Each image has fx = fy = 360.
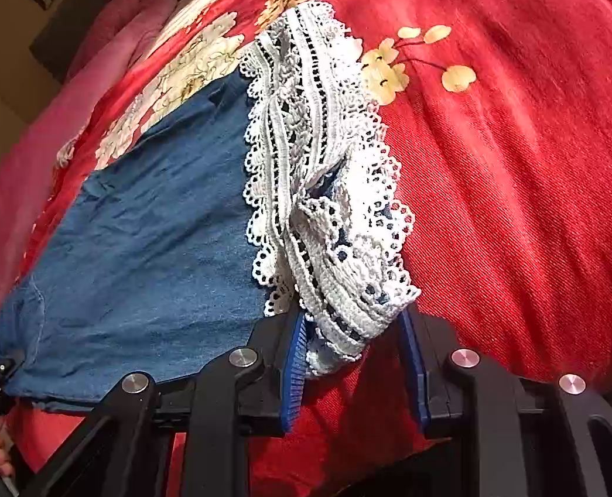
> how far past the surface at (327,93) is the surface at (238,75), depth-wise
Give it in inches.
2.3
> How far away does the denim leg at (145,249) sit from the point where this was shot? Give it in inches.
8.0
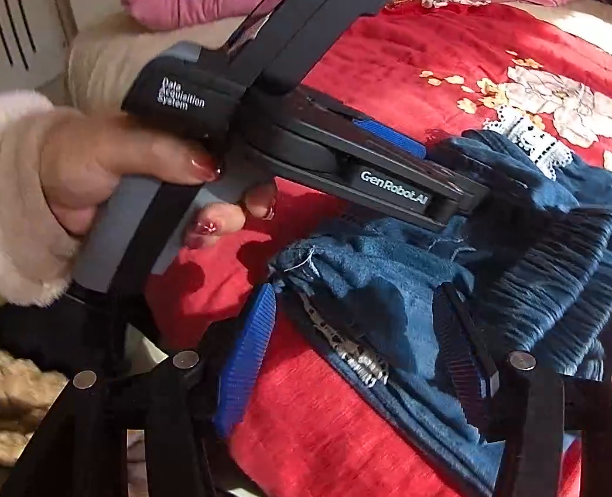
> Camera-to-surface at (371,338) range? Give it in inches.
6.6
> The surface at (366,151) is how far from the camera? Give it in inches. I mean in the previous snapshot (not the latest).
4.9
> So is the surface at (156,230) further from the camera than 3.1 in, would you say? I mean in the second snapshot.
yes
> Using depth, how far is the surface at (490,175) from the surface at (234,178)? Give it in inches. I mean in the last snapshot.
5.4
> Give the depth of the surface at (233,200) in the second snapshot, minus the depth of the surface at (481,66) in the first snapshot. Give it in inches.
1.4
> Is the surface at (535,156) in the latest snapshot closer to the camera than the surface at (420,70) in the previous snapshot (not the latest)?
no
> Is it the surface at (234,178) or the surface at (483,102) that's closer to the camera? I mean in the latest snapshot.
surface at (234,178)
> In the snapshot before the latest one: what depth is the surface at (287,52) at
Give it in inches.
6.9
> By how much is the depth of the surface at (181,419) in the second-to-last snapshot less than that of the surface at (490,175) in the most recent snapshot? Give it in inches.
4.2
